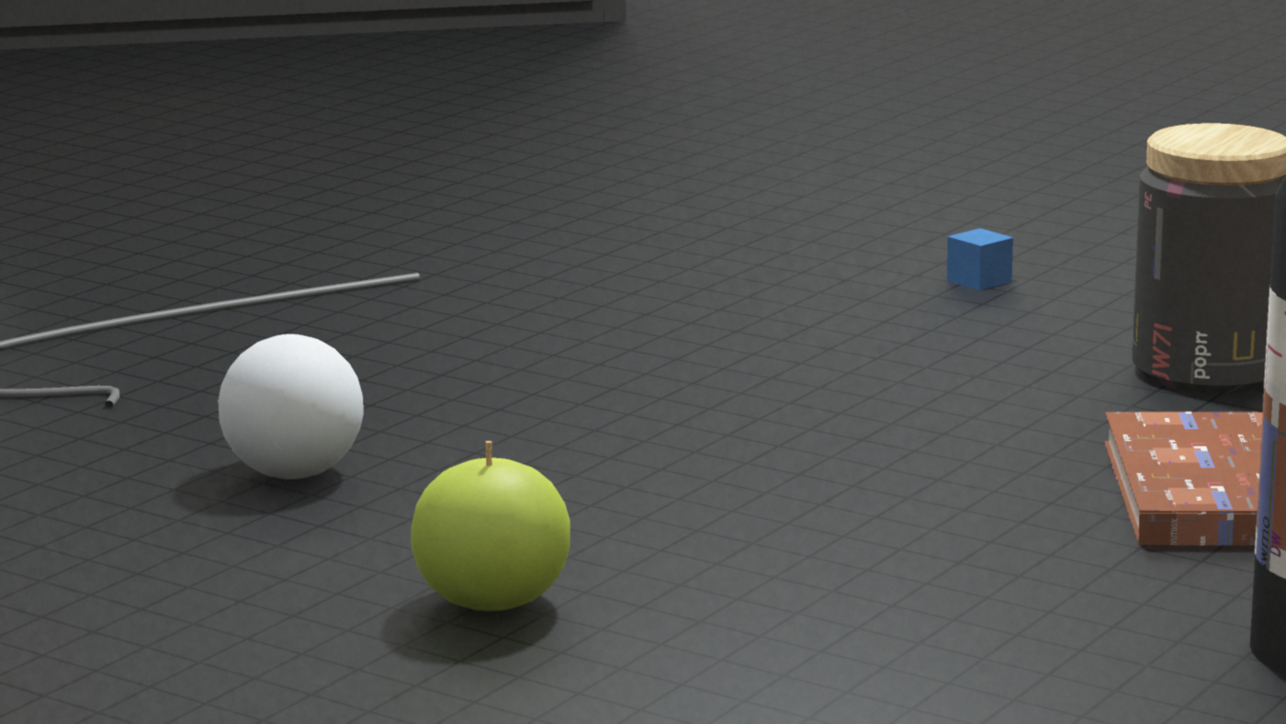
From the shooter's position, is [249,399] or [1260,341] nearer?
[249,399]

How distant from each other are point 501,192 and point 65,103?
0.41m

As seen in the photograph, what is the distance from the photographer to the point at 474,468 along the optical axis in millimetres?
1276

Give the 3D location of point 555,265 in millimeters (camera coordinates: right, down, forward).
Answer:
(-50, -55, 1780)

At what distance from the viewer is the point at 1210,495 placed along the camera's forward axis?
136.8cm

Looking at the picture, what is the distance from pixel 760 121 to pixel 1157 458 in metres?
0.74

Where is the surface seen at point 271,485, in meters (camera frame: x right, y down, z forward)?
(-0.171, 0.057, 1.434)

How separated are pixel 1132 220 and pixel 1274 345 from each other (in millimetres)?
675

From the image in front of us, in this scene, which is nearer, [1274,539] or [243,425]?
[1274,539]

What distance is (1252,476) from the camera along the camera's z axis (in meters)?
1.39

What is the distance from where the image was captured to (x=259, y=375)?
1410 mm

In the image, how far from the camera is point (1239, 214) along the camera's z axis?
151.8 cm

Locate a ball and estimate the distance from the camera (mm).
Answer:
(290, 406), 1404 mm

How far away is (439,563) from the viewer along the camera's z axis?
4.144 feet

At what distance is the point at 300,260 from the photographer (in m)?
1.79

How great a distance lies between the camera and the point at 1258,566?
122.7 cm

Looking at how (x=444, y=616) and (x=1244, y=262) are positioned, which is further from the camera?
(x=1244, y=262)

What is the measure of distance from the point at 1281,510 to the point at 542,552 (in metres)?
0.29

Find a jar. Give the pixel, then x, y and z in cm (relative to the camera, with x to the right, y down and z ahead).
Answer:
(1206, 255), at (27.6, -5.2, 152.6)
